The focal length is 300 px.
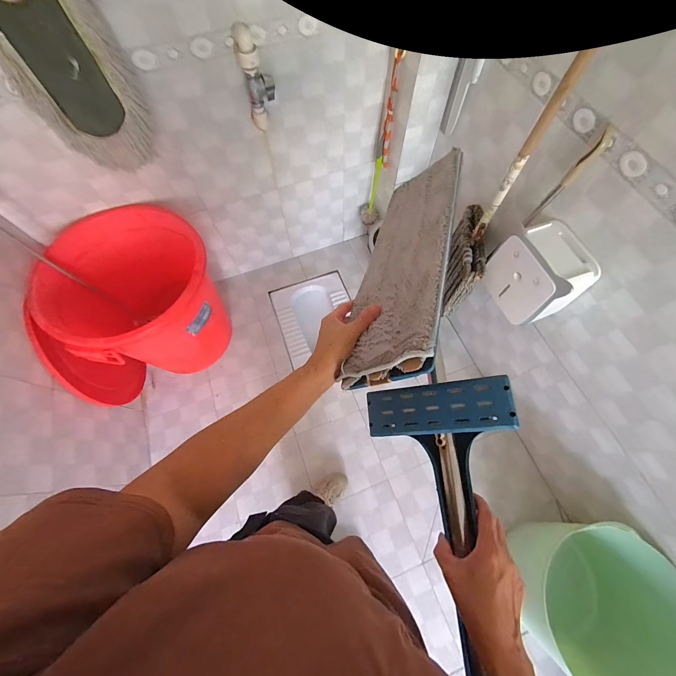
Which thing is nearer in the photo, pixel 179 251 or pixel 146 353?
pixel 146 353

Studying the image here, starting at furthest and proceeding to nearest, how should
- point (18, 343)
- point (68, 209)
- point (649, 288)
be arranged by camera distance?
point (68, 209) > point (18, 343) > point (649, 288)

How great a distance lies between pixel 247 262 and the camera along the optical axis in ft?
5.02

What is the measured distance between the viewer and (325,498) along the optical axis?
1081 mm

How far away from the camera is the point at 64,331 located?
979mm

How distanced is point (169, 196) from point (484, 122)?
104.3cm

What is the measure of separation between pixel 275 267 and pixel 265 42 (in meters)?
0.88

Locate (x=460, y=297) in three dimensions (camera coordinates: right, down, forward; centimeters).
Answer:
(41.1, -13.6, 100.2)

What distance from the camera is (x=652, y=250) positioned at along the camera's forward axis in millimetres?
604

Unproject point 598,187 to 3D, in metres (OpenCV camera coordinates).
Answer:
(0.571, -0.330, 0.654)

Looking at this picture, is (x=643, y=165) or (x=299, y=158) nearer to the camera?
(x=643, y=165)

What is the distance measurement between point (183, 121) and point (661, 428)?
1494mm

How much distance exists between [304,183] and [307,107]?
293mm

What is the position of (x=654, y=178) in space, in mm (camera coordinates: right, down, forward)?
(593, -299, 557)

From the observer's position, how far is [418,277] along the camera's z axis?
370 mm

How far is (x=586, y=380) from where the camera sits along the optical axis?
2.817 ft

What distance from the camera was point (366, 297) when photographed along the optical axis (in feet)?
1.43

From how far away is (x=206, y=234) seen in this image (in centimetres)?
128.7

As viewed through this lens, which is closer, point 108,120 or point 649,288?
point 649,288

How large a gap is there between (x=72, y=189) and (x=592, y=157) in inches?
59.06

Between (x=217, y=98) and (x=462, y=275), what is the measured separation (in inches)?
35.18

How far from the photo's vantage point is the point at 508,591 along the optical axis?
11.64 inches

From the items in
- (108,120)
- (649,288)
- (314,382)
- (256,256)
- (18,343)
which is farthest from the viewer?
(256,256)
